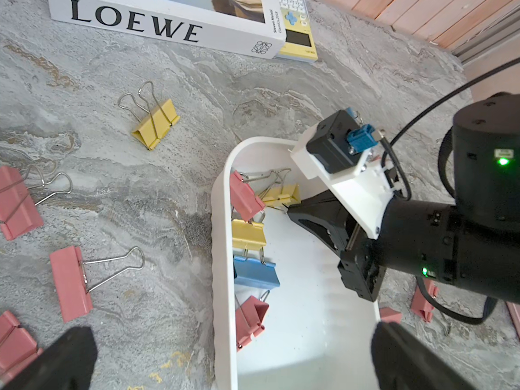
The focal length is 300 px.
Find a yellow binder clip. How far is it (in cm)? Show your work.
Position in the image: (154, 126)
Edges: (127, 93), (167, 132)
Size in pixels = √((167 - 127)² + (132 - 93)²) = 56 px
True size ≈ 5.9 cm
Distance from the camera = focal length · true size / size in pixels = 300 · 5.9 / 56 = 31.6 cm
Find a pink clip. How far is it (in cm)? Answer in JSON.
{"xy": [245, 199], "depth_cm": 29.9}
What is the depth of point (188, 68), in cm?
35.5
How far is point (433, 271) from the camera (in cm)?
20.7
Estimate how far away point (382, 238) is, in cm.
23.1
